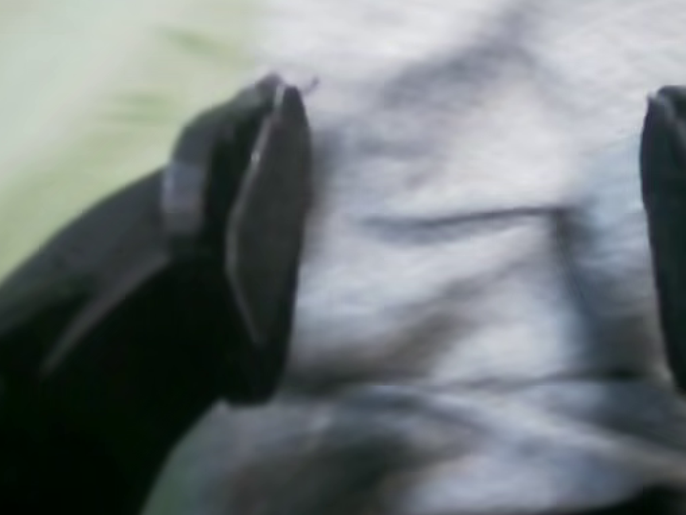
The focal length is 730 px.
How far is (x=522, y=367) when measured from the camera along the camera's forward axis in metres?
0.168

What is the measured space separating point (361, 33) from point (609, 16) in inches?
2.61

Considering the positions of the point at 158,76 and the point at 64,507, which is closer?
the point at 64,507

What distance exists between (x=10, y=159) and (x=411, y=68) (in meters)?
0.107

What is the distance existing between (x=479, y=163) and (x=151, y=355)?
113 millimetres

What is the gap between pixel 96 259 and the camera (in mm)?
79

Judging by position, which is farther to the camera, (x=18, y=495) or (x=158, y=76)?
(x=158, y=76)

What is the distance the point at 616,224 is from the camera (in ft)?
0.540

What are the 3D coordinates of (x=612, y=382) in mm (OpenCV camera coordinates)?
(61, 29, 161)

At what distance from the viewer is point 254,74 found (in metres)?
0.199

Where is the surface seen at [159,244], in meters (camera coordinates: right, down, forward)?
(-0.018, -0.002, 0.080)

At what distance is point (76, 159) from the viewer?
0.205 m

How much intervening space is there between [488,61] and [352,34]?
1.46 inches

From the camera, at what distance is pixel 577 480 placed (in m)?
0.152

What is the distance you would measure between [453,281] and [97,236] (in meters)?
0.104

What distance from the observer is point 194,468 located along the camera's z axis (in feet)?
0.580

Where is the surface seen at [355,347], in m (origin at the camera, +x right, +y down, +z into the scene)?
(0.004, 0.020, 0.171)

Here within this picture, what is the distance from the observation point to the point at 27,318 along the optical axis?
7.0cm

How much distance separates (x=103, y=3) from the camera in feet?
0.700

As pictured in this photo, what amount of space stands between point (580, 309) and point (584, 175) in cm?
3.2

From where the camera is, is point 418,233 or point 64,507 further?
point 418,233
